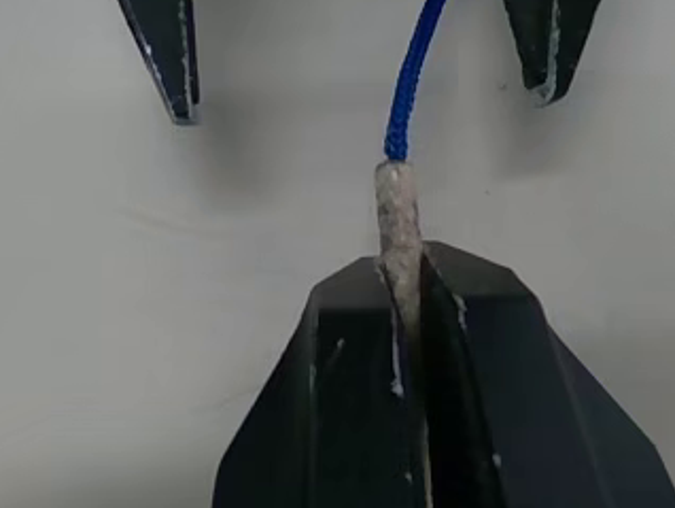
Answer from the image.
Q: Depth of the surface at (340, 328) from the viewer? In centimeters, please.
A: Maybe 7.6 cm.
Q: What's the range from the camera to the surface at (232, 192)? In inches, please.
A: The surface at (232, 192) sits about 4.7 in away.
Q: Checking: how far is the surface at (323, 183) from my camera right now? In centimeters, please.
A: Its depth is about 12.0 cm.
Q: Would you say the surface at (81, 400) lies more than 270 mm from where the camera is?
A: no
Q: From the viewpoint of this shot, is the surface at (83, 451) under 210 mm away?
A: yes
